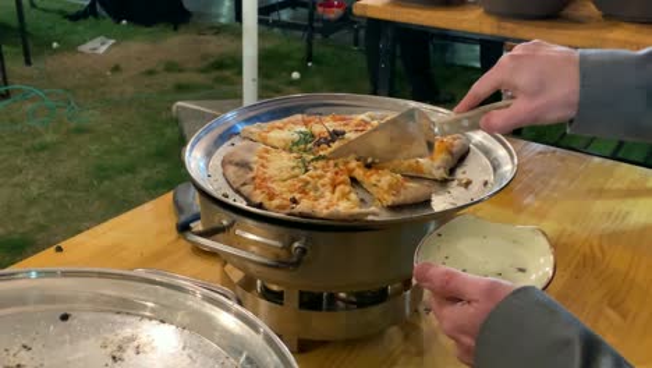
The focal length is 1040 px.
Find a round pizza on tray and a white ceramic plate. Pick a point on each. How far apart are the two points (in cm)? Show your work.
Round pizza on tray: at (325, 180), depth ~ 119.7 cm
White ceramic plate: at (491, 250), depth ~ 109.6 cm
Gap across the image ~ 19.0 cm
Depth gap = 119.7 - 109.6 = 10.1 cm
Distance = sqrt(gap across the image**2 + depth gap**2) = sqrt(19.0**2 + 10.1**2) = 21.5 cm
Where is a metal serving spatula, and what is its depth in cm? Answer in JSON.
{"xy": [410, 134], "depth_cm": 119.9}
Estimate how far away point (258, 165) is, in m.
1.23
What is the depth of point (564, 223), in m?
1.40
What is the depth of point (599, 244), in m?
1.35
